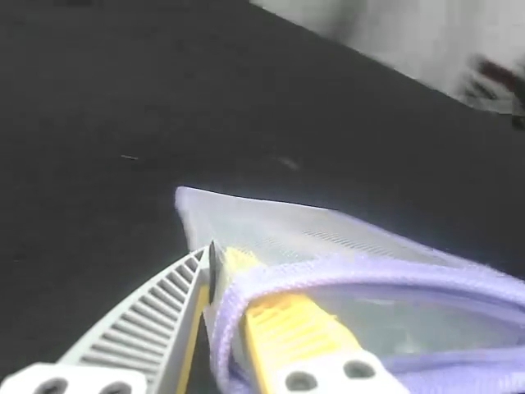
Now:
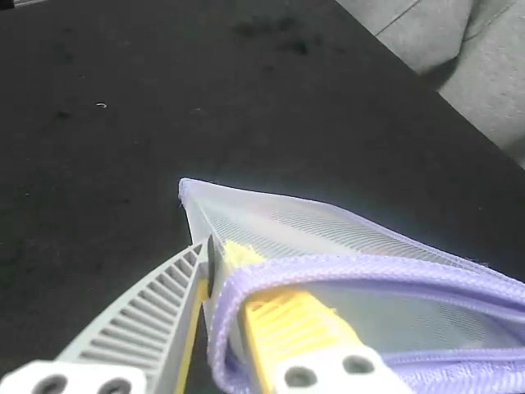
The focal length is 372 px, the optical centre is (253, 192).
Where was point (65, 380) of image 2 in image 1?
on the gripper
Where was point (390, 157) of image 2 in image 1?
[231, 86]
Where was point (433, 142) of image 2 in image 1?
[268, 57]
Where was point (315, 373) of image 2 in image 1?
on the gripper
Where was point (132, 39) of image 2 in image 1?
out of view
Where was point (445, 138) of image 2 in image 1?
[278, 49]
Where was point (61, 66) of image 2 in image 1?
out of view
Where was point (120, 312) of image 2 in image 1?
on the gripper
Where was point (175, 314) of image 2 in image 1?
on the gripper
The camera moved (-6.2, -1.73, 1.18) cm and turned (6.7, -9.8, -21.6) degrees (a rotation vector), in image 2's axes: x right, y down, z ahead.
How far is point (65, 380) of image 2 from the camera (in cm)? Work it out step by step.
In image 1: it moves with the camera, so can't triangulate
Depth by eye: about 7.1 cm
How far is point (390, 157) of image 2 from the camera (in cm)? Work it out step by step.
In image 1: (231, 86)
Lens distortion: small
Without the rotation = (231, 86) rotated by (-6.7, 9.8, 21.6) degrees = (325, 141)
Disparity in x = 325 - 390 = -65 px
Pixels from centre = 325 - 253 = 72 px
Depth = (focal length * move right - pixels from centre * move ahead) / disparity = (372 * (-6.2) - 72 * 1.18) / (-65) = (-2306.4 - 84.96) / (-65) = -2391.36 / (-65) = 36.8 cm
